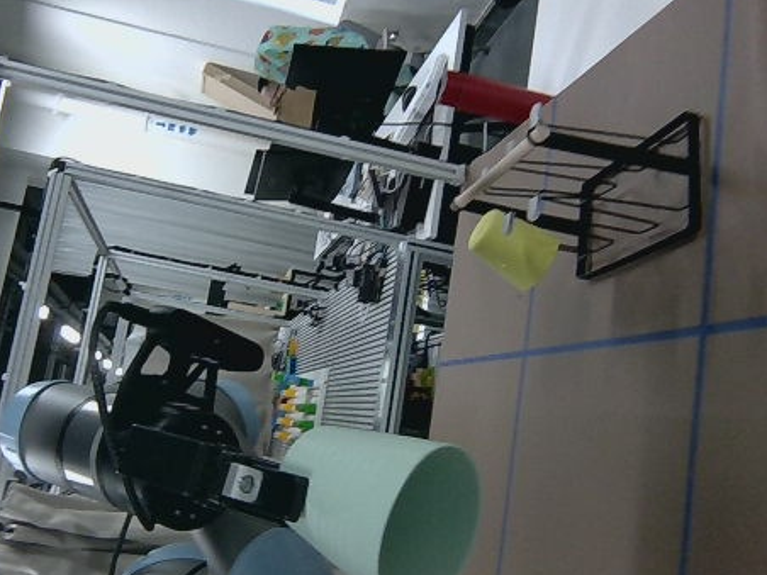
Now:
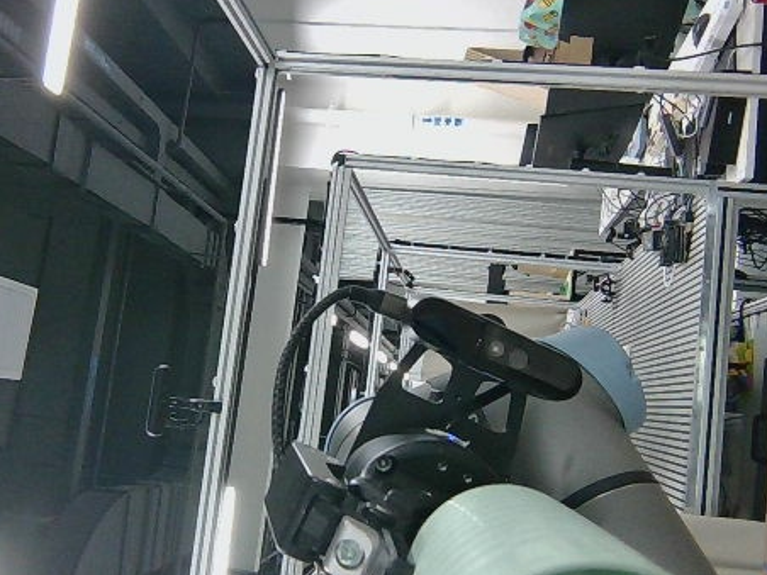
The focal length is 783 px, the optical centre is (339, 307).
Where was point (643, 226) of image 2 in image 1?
[348, 263]
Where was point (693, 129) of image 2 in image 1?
[393, 186]
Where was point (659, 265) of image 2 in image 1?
[357, 301]
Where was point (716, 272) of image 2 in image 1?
[401, 314]
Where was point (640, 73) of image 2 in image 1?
[349, 144]
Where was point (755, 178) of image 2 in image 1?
[438, 238]
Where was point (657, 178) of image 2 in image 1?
[360, 226]
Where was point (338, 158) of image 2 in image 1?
[58, 165]
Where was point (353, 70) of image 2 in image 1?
[78, 90]
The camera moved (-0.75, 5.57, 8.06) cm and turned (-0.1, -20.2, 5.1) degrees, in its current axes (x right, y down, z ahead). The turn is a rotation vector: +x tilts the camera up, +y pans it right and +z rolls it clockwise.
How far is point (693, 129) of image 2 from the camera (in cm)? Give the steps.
In image 1: (393, 186)
Lens distortion: small
Without the rotation = (393, 186) rotated by (0.1, 20.2, -5.1) degrees = (677, 156)
Shift in y = 156 - 129 = 27 px
Pixels from centre = 156 - 307 = -151 px
Depth = (focal length · move down - pixels from centre · move ahead) / shift = (783 · 5.57 - (-151) · 8.06) / 27 = (4361.31 - (-1217.06)) / 27 = 5578.37 / 27 = 206.6 cm
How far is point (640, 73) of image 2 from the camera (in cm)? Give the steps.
In image 1: (349, 144)
Lens distortion: small
Without the rotation = (349, 144) rotated by (0.1, 20.2, -5.1) degrees = (622, 118)
Shift in y = 118 - 73 = 45 px
Pixels from centre = 118 - 307 = -189 px
Depth = (focal length · move down - pixels from centre · move ahead) / shift = (783 · 5.57 - (-189) · 8.06) / 45 = (4361.31 - (-1523.34)) / 45 = 5884.65 / 45 = 130.8 cm
